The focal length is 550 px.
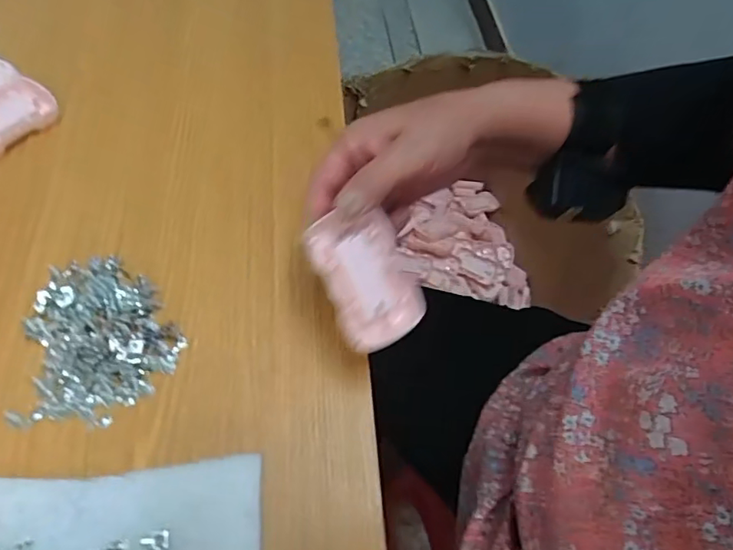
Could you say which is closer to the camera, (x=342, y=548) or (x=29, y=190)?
(x=342, y=548)

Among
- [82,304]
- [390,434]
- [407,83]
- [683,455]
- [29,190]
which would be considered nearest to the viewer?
[683,455]

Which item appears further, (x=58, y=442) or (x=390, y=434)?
(x=390, y=434)

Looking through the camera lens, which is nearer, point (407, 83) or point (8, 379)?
point (8, 379)

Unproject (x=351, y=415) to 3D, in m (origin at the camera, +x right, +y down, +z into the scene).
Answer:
(-0.010, 0.095, 0.377)

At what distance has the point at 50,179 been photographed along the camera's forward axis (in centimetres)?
46.7

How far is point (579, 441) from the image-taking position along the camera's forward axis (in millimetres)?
319

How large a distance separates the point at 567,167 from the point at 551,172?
11mm

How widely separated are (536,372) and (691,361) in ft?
0.756

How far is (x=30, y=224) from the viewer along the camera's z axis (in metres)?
0.437

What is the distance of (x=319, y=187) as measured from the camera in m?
0.359

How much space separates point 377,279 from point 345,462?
0.119m

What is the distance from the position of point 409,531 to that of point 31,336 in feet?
2.780

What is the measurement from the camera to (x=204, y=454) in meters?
0.358

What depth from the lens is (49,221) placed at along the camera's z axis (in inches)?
17.37

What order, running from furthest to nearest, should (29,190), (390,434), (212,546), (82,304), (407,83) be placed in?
(407,83)
(390,434)
(29,190)
(82,304)
(212,546)

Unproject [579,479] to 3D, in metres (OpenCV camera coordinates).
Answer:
(0.121, 0.116, 0.315)

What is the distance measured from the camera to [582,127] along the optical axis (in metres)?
0.393

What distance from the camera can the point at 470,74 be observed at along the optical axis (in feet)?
3.503

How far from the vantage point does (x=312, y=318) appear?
0.401 m

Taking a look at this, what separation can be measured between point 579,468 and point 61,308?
0.354 m

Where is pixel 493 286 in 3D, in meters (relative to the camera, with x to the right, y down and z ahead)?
(0.257, 0.024, 1.117)

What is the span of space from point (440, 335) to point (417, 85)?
0.531 m
